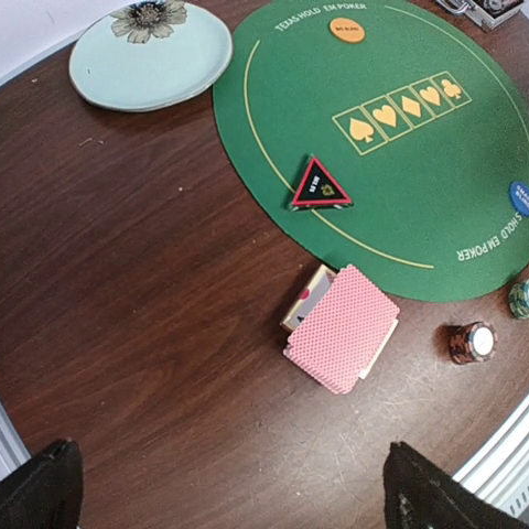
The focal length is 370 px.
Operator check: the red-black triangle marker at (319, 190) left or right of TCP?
right
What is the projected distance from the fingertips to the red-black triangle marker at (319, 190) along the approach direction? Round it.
about 29 cm
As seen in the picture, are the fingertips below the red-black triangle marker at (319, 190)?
yes
